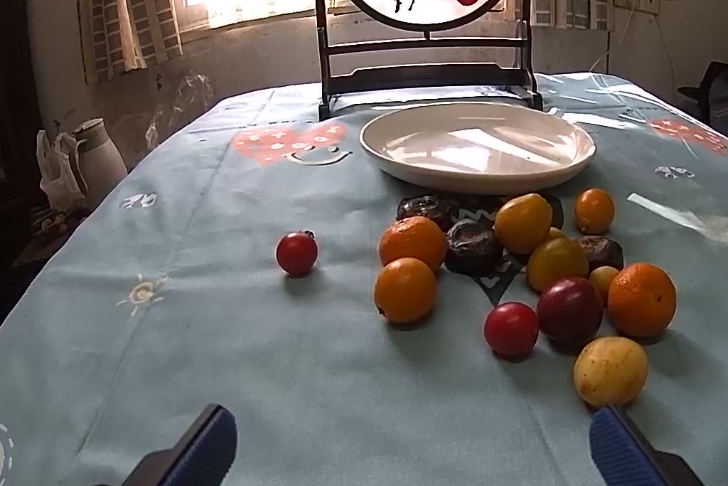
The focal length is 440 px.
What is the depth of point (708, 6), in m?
1.076
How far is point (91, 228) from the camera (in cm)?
37.3
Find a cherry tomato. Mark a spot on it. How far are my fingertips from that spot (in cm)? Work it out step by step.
Where the fingertips would meet: at (410, 395), depth ≈ 13.1 cm
Cherry tomato: at (511, 323), depth ≈ 23.2 cm
Forward = object depth − fingertip depth = 23.2 − 13.1 = 10.1 cm
Right of the fingertips ≈ 5.5 cm
Down from the fingertips ≈ -1.2 cm
Straight-line distance = √(forward² + right² + down²) = √(10.1² + 5.5² + (-1.2)²) = 11.6 cm
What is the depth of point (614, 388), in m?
0.190
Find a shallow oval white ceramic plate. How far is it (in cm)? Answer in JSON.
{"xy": [464, 146], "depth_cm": 49.1}
